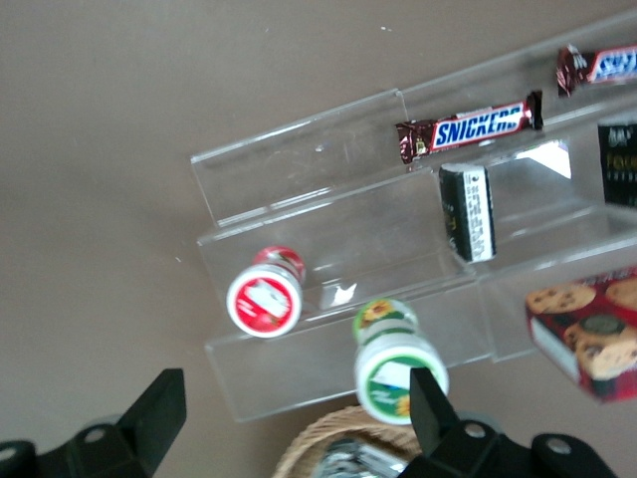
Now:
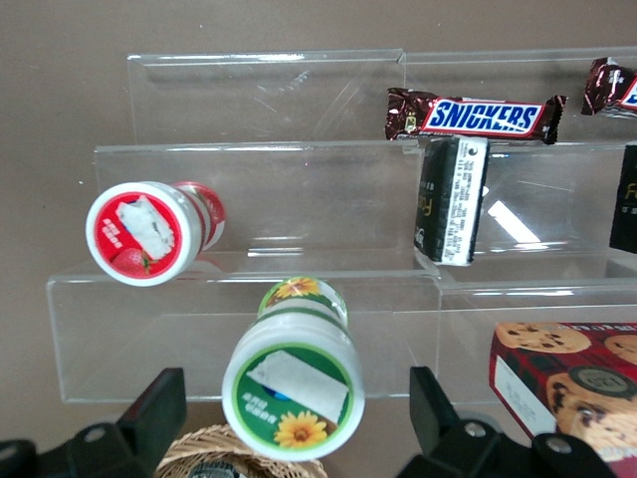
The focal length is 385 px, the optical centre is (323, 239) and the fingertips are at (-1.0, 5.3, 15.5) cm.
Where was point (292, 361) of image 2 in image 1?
[396, 366]
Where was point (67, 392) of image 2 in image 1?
[237, 416]
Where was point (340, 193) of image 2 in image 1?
[383, 223]
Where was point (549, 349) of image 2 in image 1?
[564, 308]
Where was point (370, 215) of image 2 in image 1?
[410, 232]
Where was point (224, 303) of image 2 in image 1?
[325, 330]
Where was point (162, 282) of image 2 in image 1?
[288, 330]
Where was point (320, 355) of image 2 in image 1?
[411, 357]
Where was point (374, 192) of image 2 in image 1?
[408, 215]
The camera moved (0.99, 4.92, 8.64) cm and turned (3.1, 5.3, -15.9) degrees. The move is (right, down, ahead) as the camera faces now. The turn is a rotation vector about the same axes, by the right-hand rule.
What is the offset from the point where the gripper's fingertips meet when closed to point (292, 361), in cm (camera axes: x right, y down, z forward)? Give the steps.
In image 1: (396, 366)
Lens distortion: small
Without the rotation = (396, 366) rotated by (-3.1, -5.3, 15.9) degrees = (321, 399)
Shift in y = 399 - 361 = 38 px
Pixels from centre = 399 - 239 = 160 px
Depth = (focal length * move down - pixels from centre * move ahead) / shift = (385 * 4.92 - 160 * 8.64) / 38 = (1894.2 - 1382.4) / 38 = 511.8 / 38 = 13.5 cm
Right of the camera = (x - centre x) * depth / focal length = (292 - 323) * 13.5 / 385 = -1.1 cm
Down from the camera = (y - centre y) * depth / focal length = (361 - 239) * 13.5 / 385 = 4.3 cm
Offset = (right, down, depth) - fingertips = (-1.1, 4.3, 13.5) - (-1.0, 5.3, 15.5) = (-0.1, -1.0, -2.0) cm
Between the fingers? maybe
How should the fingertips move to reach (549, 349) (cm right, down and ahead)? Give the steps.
In image 1: (564, 308)
Lens distortion: small
Without the rotation = (564, 308) rotated by (-3.1, -5.3, 15.9) degrees = (491, 382)
Shift in x = 491 - 549 = -58 px
Pixels from centre = 491 - 323 = 168 px
Depth = (focal length * move right - pixels from centre * move ahead) / shift = (385 * 0.99 - 168 * 8.64) / (-58) = (381.15 - 1451.52) / (-58) = -1070.37 / (-58) = 18.5 cm
Right of the camera: about 11.1 cm
Down from the camera: about 5.3 cm
Offset = (right, down, depth) - fingertips = (11.1, 5.3, 18.5) - (-1.0, 5.3, 15.5) = (12.1, 0.0, 3.0) cm
Between the fingers? no
